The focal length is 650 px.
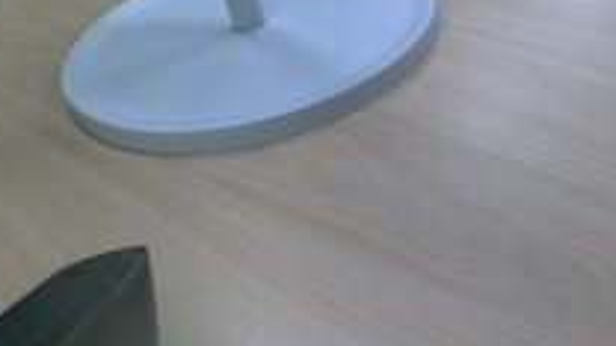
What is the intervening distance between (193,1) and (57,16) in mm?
116

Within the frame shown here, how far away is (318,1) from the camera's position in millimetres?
377

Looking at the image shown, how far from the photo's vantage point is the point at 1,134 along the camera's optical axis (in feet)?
1.166

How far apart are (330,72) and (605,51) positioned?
131mm

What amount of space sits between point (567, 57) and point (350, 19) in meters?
0.115

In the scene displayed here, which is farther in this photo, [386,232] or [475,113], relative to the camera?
[475,113]

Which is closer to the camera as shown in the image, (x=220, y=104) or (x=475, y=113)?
(x=475, y=113)

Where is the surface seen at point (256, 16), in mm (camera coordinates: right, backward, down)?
(-26, -364, -84)

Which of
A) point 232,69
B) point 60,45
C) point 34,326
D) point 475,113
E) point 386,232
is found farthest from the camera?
point 60,45

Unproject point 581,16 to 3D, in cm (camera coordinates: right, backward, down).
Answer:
(14.2, -32.6, -8.2)

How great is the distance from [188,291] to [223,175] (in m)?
0.064

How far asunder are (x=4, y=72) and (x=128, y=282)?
0.376 meters

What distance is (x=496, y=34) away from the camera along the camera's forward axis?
0.330 meters

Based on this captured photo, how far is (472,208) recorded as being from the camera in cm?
23.2

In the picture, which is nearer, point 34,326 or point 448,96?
point 34,326

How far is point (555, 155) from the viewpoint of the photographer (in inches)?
9.66

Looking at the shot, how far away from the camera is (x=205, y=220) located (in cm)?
26.2

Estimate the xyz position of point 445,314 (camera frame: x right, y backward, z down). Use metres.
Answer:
(0.044, -0.198, 0.045)

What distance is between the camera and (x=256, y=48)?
13.68 inches

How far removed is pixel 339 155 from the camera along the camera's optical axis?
0.277m

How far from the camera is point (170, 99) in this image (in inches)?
12.82

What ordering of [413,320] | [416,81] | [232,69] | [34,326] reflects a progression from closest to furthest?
1. [34,326]
2. [413,320]
3. [416,81]
4. [232,69]

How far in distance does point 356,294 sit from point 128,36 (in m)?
0.247
